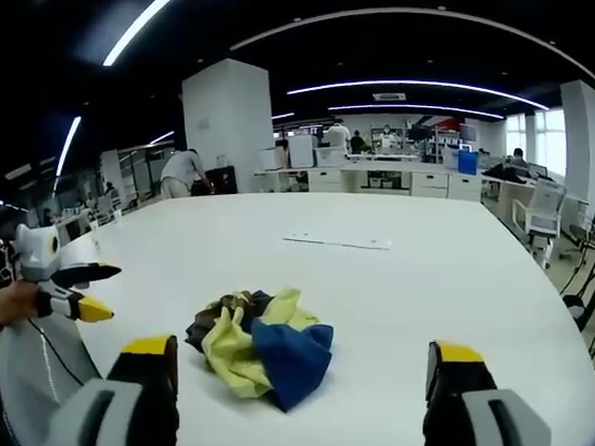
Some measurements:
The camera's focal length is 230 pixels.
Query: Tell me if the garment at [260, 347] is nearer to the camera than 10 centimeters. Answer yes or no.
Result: No
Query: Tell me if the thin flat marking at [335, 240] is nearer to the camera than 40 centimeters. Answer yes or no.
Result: No
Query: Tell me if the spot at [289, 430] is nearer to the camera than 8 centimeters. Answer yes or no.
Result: No
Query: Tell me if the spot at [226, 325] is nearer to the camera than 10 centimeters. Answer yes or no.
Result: No
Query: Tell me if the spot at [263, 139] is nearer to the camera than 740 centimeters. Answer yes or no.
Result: Yes
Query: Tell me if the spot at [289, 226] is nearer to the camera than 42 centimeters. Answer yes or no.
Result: No
